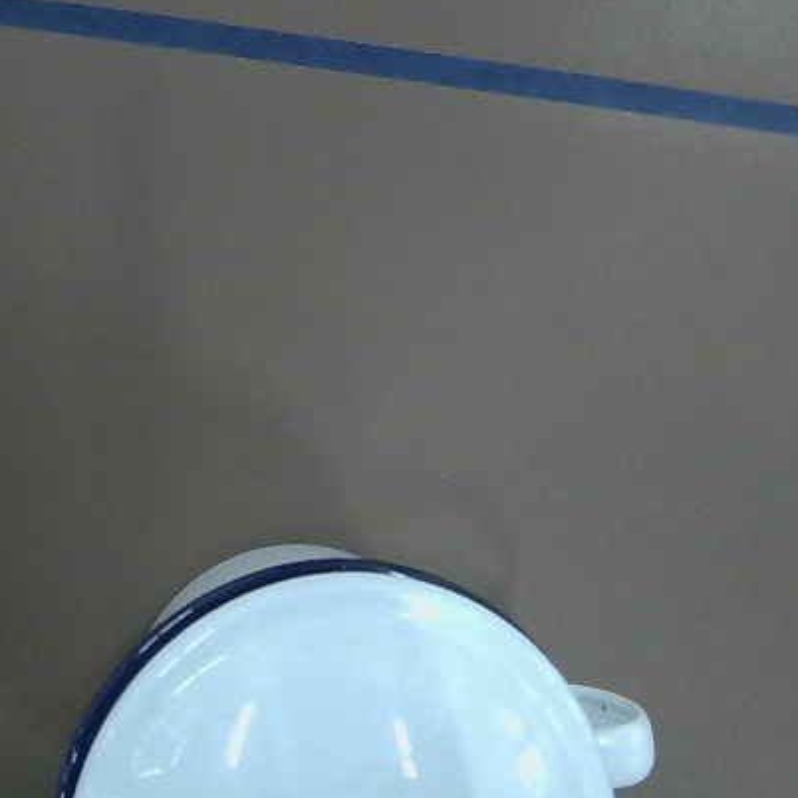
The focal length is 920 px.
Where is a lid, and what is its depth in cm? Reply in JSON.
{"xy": [354, 739], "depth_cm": 18.0}
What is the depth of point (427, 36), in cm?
28.8
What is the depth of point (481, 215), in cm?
28.8
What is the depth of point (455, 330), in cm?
28.7
